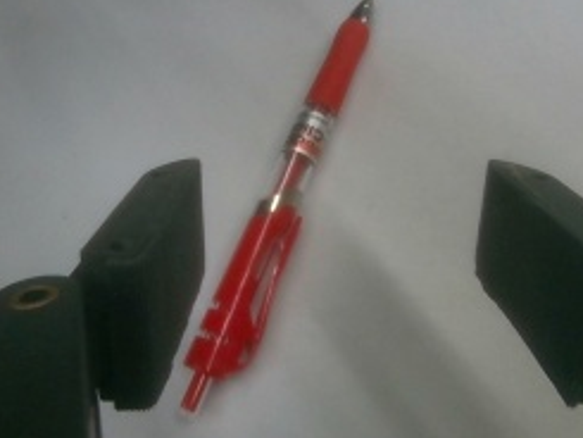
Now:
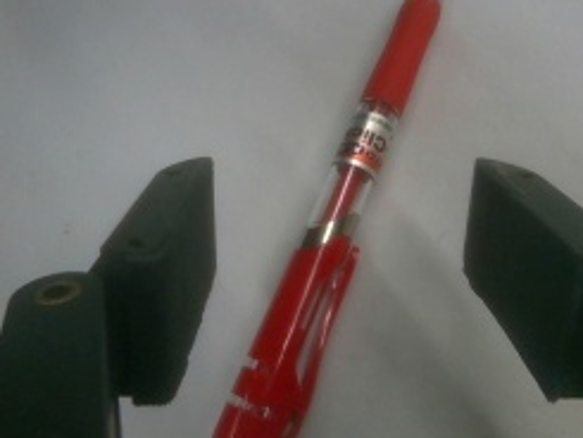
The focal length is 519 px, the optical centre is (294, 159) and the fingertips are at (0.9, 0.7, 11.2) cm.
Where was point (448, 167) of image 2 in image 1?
[379, 158]
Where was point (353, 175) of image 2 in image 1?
[296, 160]
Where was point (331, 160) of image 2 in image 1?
[279, 150]
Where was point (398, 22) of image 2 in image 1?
[335, 41]
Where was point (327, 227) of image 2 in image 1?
[274, 198]
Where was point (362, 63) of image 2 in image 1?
[304, 76]
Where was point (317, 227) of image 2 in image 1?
[267, 199]
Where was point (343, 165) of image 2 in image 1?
[289, 152]
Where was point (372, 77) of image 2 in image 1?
[313, 85]
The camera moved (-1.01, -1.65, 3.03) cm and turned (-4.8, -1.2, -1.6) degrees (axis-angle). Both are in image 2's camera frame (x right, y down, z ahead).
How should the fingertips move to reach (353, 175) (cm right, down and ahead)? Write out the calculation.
In image 1: (296, 160)
Lens distortion: small
Corrected for the turn = (296, 160) rotated by (4.8, 1.2, 1.6) degrees = (307, 117)
Parallax in y = 117 − 175 = -58 px
Pixels from centre = 117 − 159 = -42 px
Depth = (focal length × move down − pixels from centre × move ahead) / parallax = (519 × (-1.65) − (-42) × 3.03) / (-58) = (-856.35 − (-127.26)) / (-58) = -729.09 / (-58) = 12.6 cm
Right of the camera = (x − centre x) × depth / focal length = (353 − 294) × 12.6 / 519 = 1.4 cm
Down from the camera = (y − centre y) × depth / focal length = (175 − 159) × 12.6 / 519 = 0.4 cm
From the fingertips = (right, down, depth) − fingertips = (1.4, 0.4, 12.6) − (0.9, 0.7, 11.2) = (0.5, -0.3, 1.4) cm
Between the fingers? maybe
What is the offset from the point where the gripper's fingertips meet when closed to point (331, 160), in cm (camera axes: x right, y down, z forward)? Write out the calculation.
In image 1: (279, 150)
Lens distortion: small
Corrected for the turn = (279, 150) rotated by (4.8, 1.2, 1.6) degrees = (291, 106)
Parallax in y = 106 − 160 = -54 px
Pixels from centre = 106 − 159 = -53 px
Depth = (focal length × move down − pixels from centre × move ahead) / parallax = (519 × (-1.65) − (-53) × 3.03) / (-54) = (-856.35 − (-160.59)) / (-54) = -695.76 / (-54) = 12.9 cm
Right of the camera = (x − centre x) × depth / focal length = (331 − 294) × 12.9 / 519 = 0.9 cm
Down from the camera = (y − centre y) × depth / focal length = (160 − 159) × 12.9 / 519 = 0.0 cm
From the fingertips = (right, down, depth) − fingertips = (0.9, 0.0, 12.9) − (0.9, 0.7, 11.2) = (0.0, -0.7, 1.7) cm
Between the fingers? no
